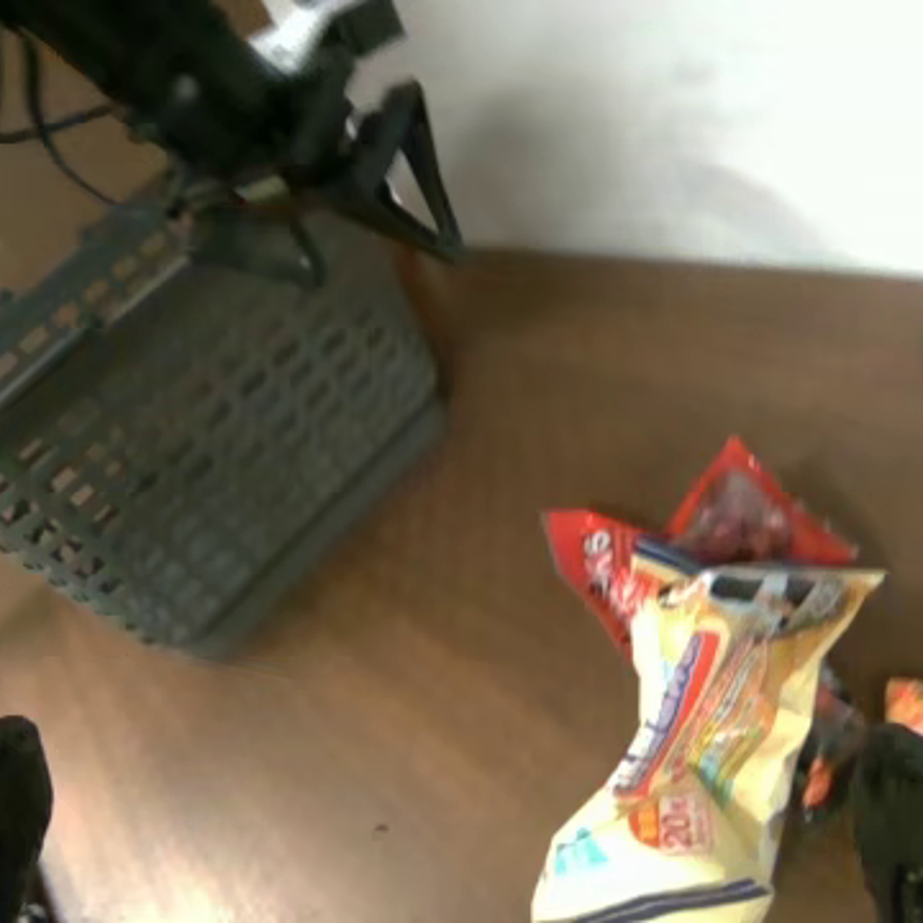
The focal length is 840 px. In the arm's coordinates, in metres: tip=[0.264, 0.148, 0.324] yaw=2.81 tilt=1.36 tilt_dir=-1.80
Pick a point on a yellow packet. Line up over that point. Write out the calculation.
Yellow packet: at (667, 844)
Going straight down, the gripper lands: below the picture
Offset right in the picture ≈ -0.028 m
Offset up in the picture ≈ 0.118 m
Picture right, in the arm's axes = (cos(yaw), sin(yaw)) = (cos(2.81), sin(2.81)) = (-0.946, 0.326)
Picture up, in the arm's axes = (-sin(yaw), cos(yaw)) = (-0.326, -0.946)
Move = offset right × picture right + offset up × picture up = -0.028 × (-0.946, 0.326) + 0.118 × (-0.326, -0.946) = (-0.012, -0.121) m
New position = tip + move = (0.264, 0.148) + (-0.012, -0.121) = (0.252, 0.027) m
Length of the move = √((-0.012)² + (-0.121)²) = 0.122 m
Already lined up (within 0.02 m)? 0.122 ≥ 0.02, so no
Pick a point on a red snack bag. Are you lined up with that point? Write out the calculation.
Red snack bag: at (742, 521)
Going straight down, the gripper lands: below the picture
Offset right in the picture ≈ 0.048 m
Offset up in the picture ≈ 0.304 m
Picture right, in the arm's axes = (cos(yaw), sin(yaw)) = (cos(2.81), sin(2.81)) = (-0.946, 0.326)
Picture up, in the arm's axes = (-sin(yaw), cos(yaw)) = (-0.326, -0.946)
Move = offset right × picture right + offset up × picture up = 0.048 × (-0.946, 0.326) + 0.304 × (-0.326, -0.946) = (-0.145, -0.272) m
New position = tip + move = (0.264, 0.148) + (-0.145, -0.272) = (0.119, -0.124) m
Length of the move = √((-0.145)² + (-0.272)²) = 0.308 m
Lined up (within 0.02 m)? 0.308 ≥ 0.02, so no
